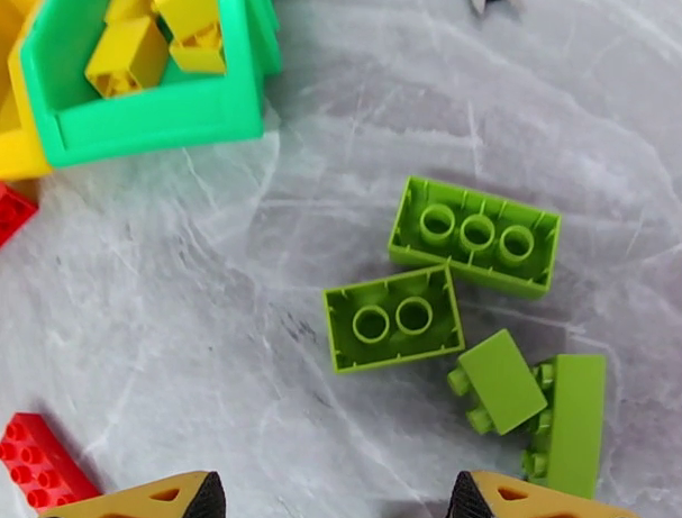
Operator: Depth estimate for point (535, 3), please. Report lengths in millimeters. Digits only.
Robot: 227
Operator: If you measured straight from point (535, 3) to point (52, 309) with a ruler, what would you get? Report lengths in millimeters. Digits only.
Robot: 321
Operator: Point (663, 450) from point (439, 253), distance? Report lengths in millimeters. Digits only.
Robot: 136
Operator: Compute the depth of point (439, 253) in camera coordinates. Report lengths in millimeters. Digits only.
Robot: 183
Operator: i need the depth for point (663, 450)
Report lengths in millimeters. Digits only.
Robot: 155
Operator: Point (501, 178) — depth? Report lengths in millimeters. Digits only.
Robot: 201
Operator: Work out how far point (501, 178) is from point (670, 220). Report lengths in millimeters. Digits only.
Robot: 89
